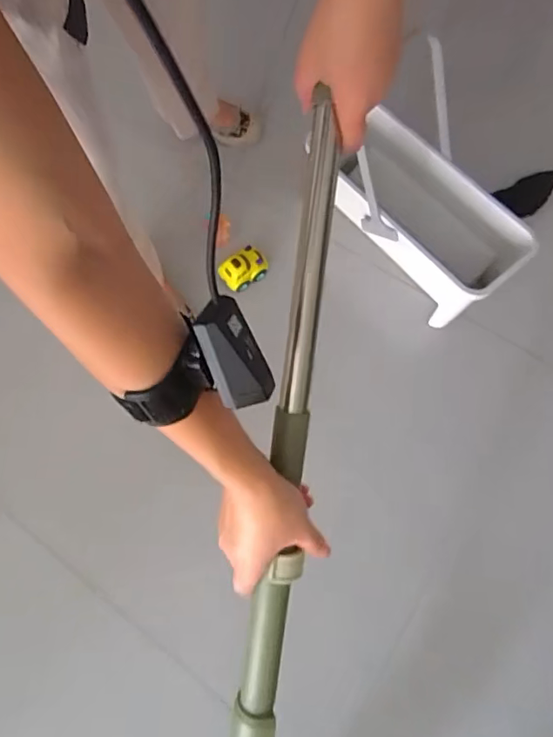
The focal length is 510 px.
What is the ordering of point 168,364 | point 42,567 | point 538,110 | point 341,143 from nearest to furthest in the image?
point 168,364
point 341,143
point 42,567
point 538,110

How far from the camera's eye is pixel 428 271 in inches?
36.82

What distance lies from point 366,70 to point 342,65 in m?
0.018

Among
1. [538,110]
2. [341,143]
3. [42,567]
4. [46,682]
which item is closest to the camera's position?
[341,143]

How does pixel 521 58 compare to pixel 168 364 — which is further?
pixel 521 58

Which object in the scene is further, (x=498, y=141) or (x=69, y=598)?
(x=498, y=141)

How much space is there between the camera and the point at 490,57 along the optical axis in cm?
156.6

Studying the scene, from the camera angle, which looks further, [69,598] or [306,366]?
[69,598]

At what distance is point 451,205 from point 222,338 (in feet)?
2.848

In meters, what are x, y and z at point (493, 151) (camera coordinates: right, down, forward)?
(0.631, -0.638, 1.477)

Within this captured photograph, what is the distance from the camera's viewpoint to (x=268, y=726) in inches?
19.09

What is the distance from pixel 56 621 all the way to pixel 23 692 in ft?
0.492

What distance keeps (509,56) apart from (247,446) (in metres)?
1.714

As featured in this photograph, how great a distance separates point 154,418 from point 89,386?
1.353 m

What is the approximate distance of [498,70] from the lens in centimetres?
154.5

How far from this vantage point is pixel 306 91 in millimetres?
381

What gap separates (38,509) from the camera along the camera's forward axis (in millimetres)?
1275

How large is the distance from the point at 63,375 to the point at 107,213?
140.8 centimetres

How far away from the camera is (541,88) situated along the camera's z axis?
1468 mm

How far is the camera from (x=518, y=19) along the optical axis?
1.540 metres

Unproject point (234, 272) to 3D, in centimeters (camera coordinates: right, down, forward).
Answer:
(-8.4, -19.3, 99.4)

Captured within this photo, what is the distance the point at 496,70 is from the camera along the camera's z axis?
1.548 m

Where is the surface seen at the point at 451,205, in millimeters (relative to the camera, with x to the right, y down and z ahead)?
(348, -329, 1018)
